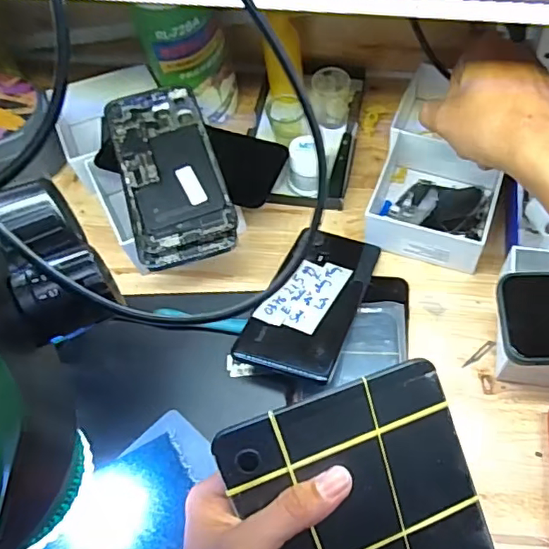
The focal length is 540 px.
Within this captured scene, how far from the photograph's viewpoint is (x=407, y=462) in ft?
0.896

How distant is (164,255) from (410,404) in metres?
0.245

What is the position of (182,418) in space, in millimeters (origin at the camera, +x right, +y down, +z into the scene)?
(-65, 108, 402)

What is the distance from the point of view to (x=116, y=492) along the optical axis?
37.4 centimetres

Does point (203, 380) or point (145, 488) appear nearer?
point (145, 488)

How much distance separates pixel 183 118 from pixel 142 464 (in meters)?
0.292

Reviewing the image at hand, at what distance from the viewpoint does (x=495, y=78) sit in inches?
13.26

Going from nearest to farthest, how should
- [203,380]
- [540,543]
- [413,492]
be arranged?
[413,492]
[540,543]
[203,380]

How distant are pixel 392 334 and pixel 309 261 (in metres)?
0.095

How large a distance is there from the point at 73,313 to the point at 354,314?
0.803 feet

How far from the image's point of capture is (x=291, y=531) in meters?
0.252

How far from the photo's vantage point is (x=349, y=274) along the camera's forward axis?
0.451 m

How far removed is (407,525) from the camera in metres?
0.270

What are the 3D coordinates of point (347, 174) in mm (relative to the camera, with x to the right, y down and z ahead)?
(74, -93, 530)

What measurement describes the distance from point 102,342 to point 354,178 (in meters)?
0.268

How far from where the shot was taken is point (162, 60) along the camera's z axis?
0.535 metres

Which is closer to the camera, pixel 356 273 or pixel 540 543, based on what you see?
pixel 540 543

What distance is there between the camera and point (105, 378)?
0.430 meters

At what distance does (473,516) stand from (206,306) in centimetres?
26.2

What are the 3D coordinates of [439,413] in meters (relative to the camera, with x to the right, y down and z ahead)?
(0.090, 0.076, 0.275)

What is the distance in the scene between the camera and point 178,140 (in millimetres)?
494

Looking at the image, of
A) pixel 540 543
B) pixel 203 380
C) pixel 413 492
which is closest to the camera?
pixel 413 492
